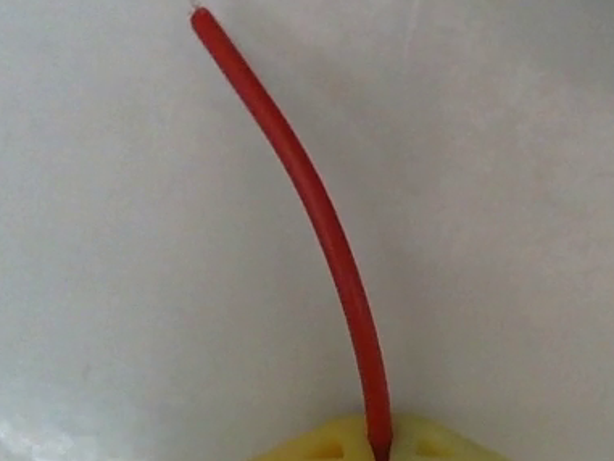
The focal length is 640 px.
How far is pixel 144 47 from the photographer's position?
0.284 ft

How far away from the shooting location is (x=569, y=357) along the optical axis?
90mm

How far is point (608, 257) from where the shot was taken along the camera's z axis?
0.288 ft

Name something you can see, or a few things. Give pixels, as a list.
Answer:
- red cable (321, 218)

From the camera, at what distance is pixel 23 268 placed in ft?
0.302

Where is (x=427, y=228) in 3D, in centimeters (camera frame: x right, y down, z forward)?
(1.7, 0.0, 8.8)

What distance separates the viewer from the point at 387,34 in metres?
0.085

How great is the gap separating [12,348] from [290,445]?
0.141 feet

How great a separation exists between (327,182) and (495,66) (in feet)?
0.092

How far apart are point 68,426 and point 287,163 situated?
0.166ft

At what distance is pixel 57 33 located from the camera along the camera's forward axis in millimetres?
87

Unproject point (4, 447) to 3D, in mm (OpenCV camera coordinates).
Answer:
(-44, 31, 97)

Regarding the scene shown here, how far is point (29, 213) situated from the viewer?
0.298 feet

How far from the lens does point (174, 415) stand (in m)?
0.095

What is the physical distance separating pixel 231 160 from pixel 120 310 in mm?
27
